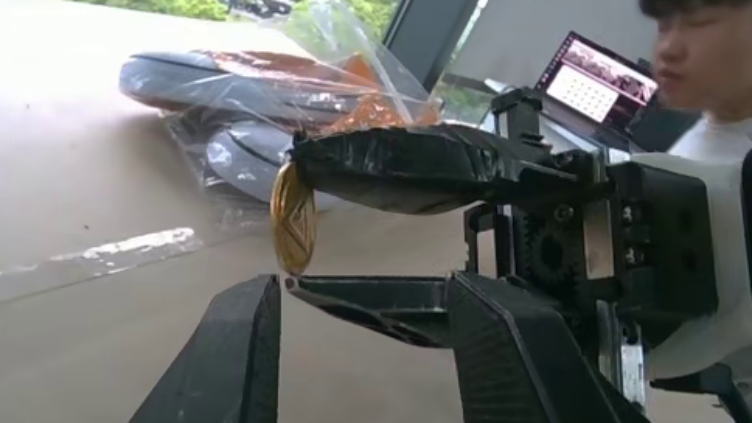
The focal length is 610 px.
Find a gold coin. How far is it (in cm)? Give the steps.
Pixel: (292, 201)
Edges: (293, 164), (293, 274)
Size in the image = 274 - 164 = 110 px
Physical size ~ 2.5 cm
Distance = focal length * physical size / size in the image = 610 * 2.5 / 110 = 13.9 cm
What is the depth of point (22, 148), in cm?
34.1
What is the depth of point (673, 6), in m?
0.881
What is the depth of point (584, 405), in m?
0.066
